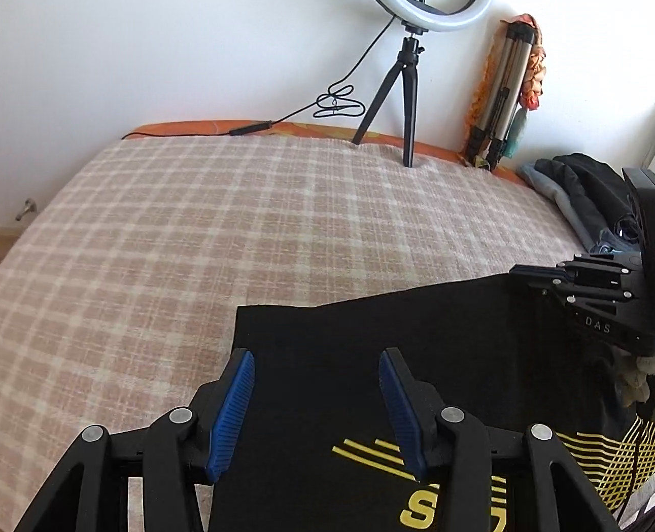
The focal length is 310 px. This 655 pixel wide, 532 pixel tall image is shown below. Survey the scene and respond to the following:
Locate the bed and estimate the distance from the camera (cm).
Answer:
(220, 221), 29.4 cm

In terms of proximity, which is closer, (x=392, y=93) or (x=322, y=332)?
(x=322, y=332)

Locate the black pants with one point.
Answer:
[373, 379]

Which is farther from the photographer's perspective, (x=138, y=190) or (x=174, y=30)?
(x=174, y=30)

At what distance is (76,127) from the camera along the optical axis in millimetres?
481

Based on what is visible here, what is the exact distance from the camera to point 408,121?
419mm

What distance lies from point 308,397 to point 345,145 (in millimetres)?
390

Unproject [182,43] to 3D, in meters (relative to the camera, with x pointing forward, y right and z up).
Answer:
(0.404, -0.251, 0.397)

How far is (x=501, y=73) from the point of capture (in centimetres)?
40.7

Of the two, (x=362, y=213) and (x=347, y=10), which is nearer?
(x=362, y=213)

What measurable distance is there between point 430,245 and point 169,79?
0.531 meters

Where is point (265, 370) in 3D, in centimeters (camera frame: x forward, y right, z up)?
(18.3, -3.8, -6.5)

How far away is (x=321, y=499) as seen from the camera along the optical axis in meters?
0.132

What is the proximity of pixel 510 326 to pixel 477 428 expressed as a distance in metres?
0.192

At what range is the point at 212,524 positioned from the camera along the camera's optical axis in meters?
0.112

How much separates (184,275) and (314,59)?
425mm

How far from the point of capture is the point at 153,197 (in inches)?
12.43

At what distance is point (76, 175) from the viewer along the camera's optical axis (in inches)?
13.68

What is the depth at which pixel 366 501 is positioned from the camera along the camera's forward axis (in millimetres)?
133
